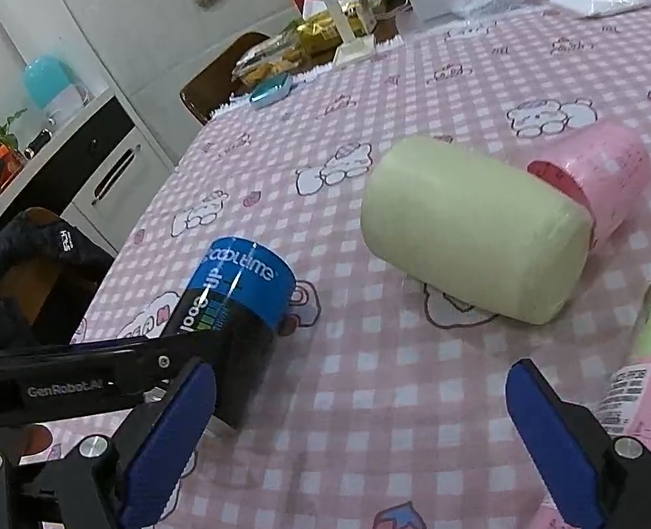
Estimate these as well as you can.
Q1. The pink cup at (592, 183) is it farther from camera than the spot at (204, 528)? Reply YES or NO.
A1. NO

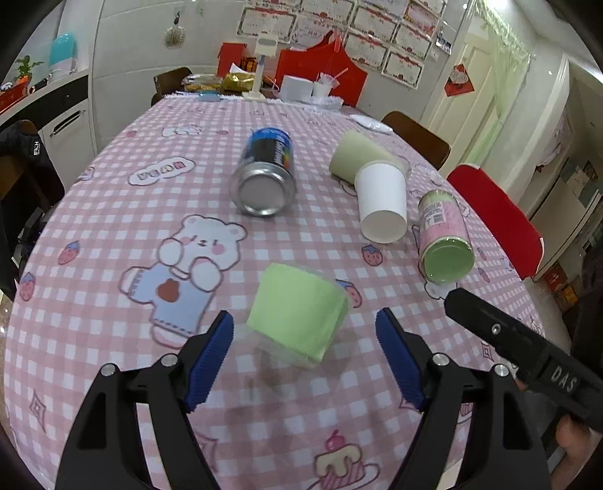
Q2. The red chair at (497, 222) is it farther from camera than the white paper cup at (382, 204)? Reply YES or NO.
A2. YES

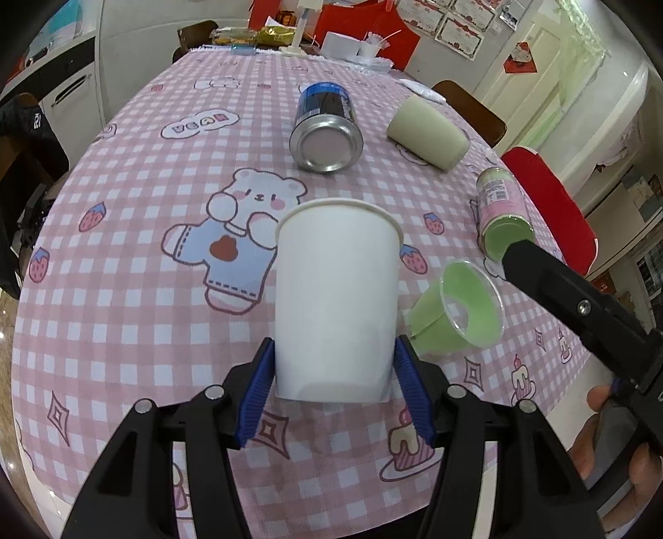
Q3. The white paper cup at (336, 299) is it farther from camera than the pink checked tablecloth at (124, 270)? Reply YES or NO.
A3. NO

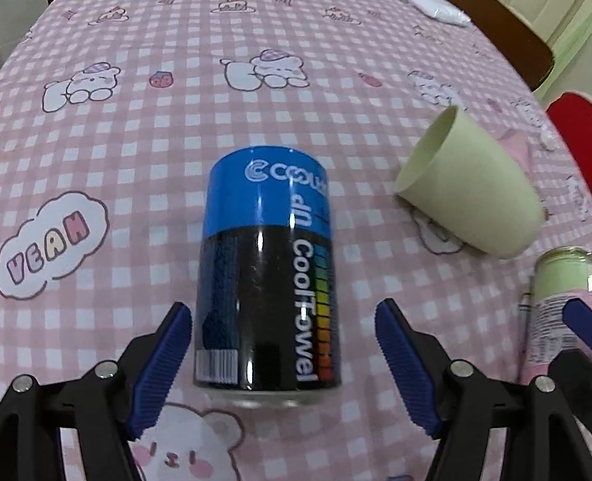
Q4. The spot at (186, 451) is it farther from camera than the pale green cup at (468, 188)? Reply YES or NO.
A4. NO

